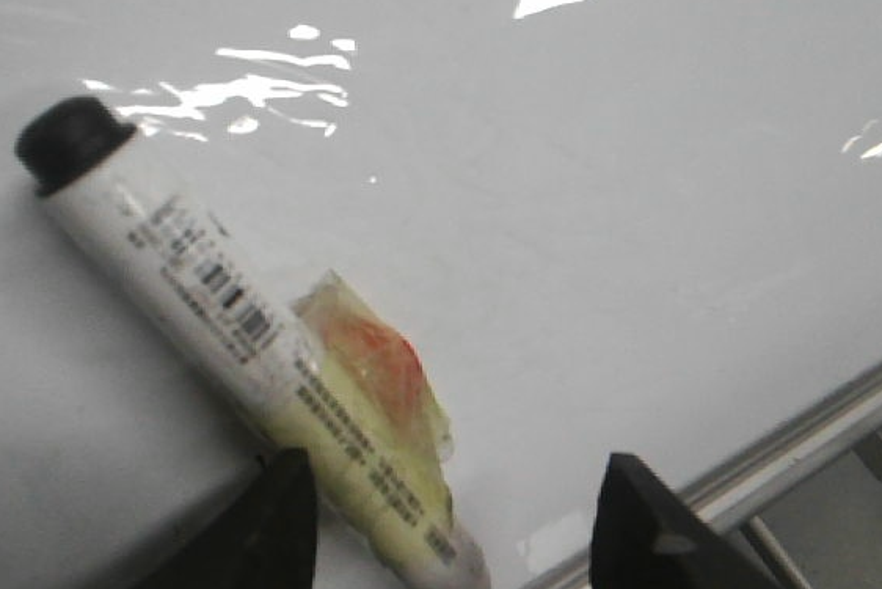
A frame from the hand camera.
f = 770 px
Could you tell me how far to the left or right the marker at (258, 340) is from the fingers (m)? 0.03 m to the left.
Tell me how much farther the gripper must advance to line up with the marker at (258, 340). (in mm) About 6 mm.
